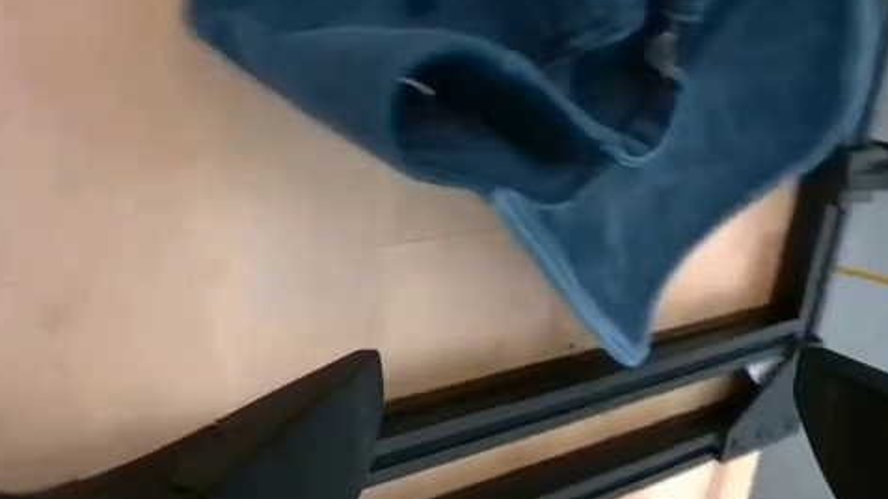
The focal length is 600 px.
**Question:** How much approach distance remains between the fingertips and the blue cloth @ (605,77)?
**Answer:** 0.107 meters

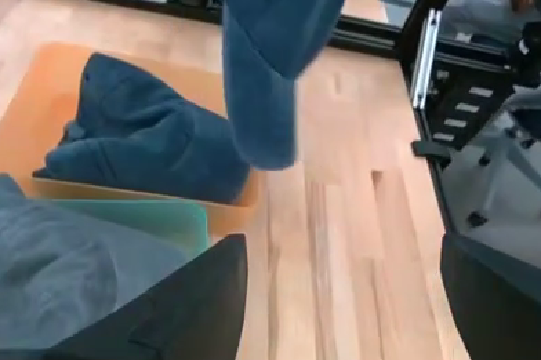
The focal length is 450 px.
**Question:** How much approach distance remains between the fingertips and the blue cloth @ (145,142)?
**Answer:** 0.307 meters

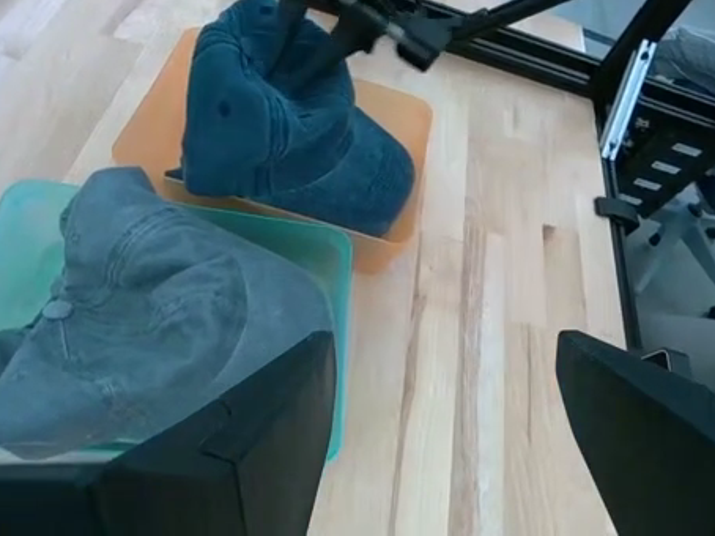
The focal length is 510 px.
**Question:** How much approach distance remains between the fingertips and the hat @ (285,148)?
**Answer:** 0.309 meters

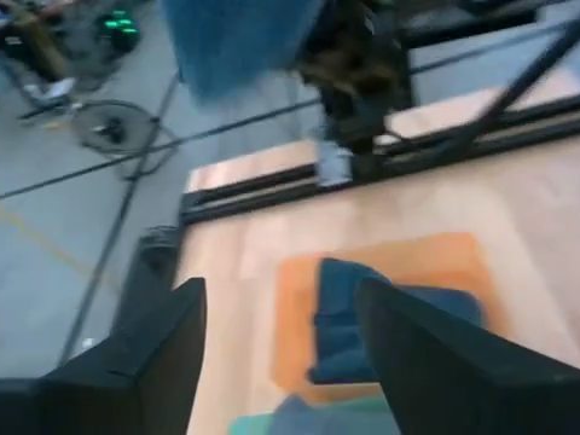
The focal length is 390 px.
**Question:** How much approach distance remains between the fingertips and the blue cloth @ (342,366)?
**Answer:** 0.270 meters

